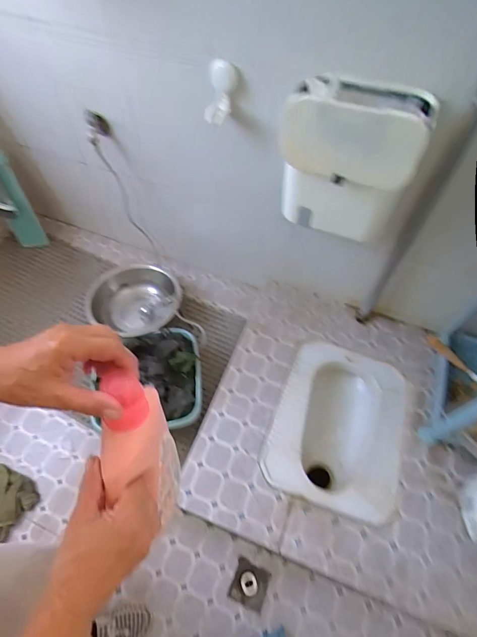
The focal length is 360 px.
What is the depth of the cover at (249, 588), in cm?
92.7
